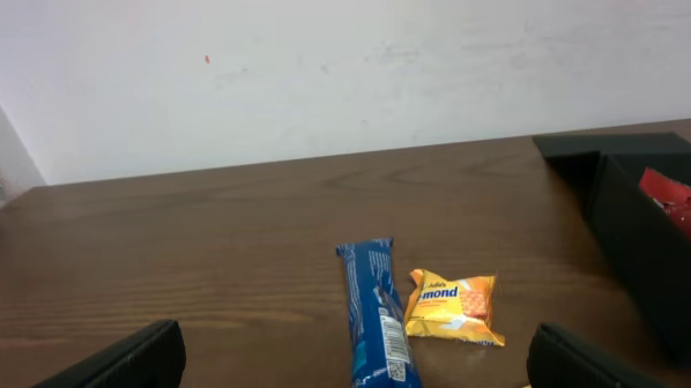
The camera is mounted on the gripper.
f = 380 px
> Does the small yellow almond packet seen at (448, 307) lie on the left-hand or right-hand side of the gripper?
Right.
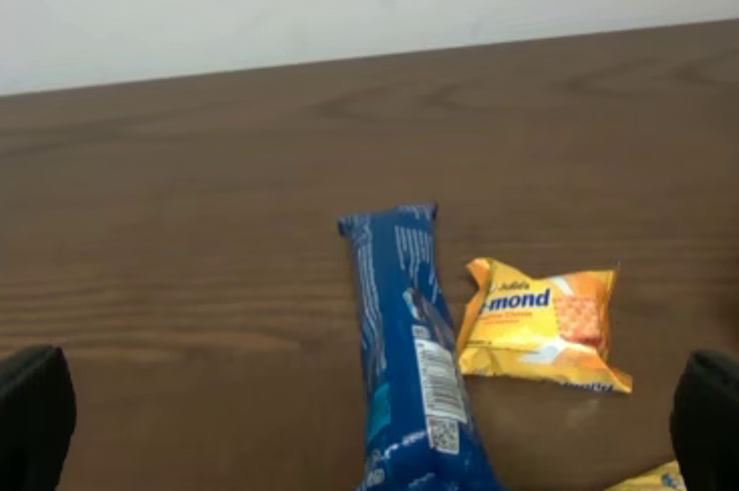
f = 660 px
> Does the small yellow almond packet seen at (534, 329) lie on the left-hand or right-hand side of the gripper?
Right.
